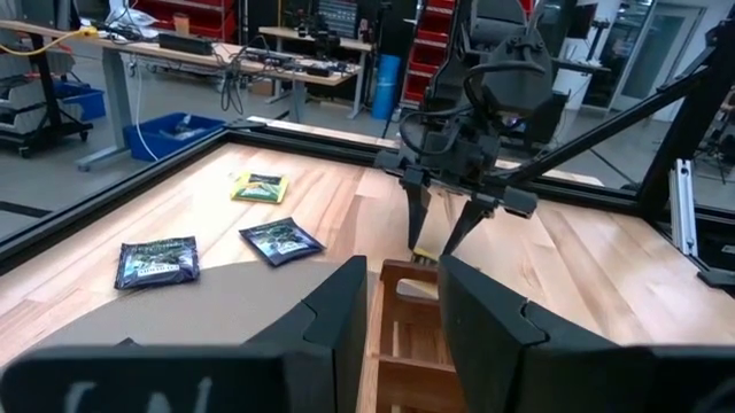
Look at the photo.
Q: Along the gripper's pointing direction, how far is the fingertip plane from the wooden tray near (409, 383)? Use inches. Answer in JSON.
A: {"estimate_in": 3.2}
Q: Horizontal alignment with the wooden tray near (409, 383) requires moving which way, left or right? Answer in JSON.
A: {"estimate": "right"}
